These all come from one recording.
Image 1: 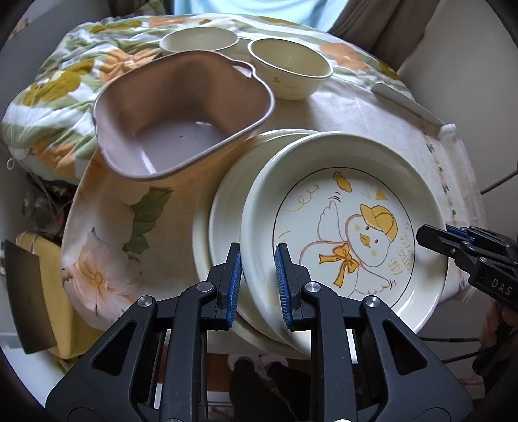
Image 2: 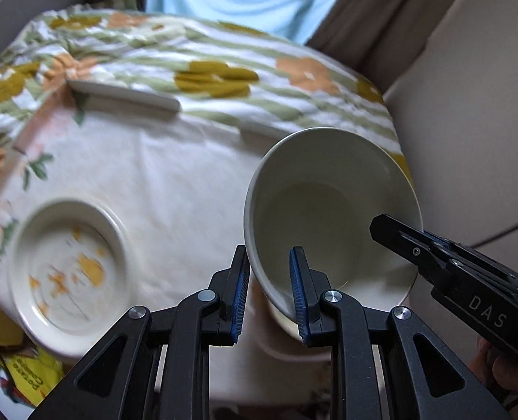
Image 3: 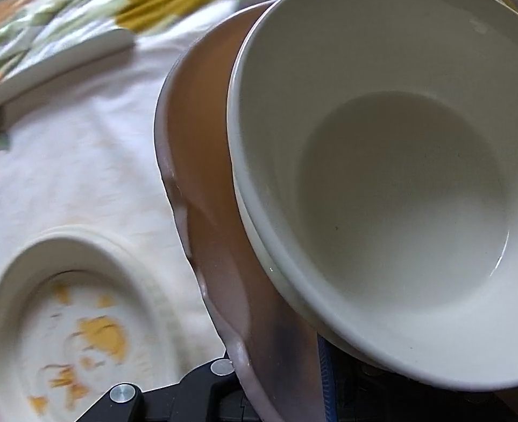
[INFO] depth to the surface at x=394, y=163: 0.111 m
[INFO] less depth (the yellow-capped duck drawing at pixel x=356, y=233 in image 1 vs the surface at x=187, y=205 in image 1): the yellow-capped duck drawing at pixel x=356, y=233 in image 1
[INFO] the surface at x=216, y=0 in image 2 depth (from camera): 0.937 m
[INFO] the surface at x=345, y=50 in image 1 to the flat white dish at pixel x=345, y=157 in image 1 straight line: 1.049 m
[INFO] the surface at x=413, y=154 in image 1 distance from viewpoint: 0.273 m
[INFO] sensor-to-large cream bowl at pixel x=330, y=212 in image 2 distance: 0.152 m
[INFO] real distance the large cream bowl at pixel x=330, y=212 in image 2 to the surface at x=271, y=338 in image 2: 0.131 m
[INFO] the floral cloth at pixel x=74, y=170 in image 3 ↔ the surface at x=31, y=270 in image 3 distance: 0.101 m
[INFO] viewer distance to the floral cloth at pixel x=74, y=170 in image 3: 0.275 m
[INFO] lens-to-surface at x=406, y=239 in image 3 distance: 0.103 m
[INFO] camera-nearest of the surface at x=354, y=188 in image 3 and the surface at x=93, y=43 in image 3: the surface at x=354, y=188 in image 3
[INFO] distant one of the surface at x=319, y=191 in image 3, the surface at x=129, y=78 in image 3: the surface at x=129, y=78 in image 3
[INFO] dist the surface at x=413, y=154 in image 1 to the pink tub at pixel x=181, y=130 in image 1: 0.369 m
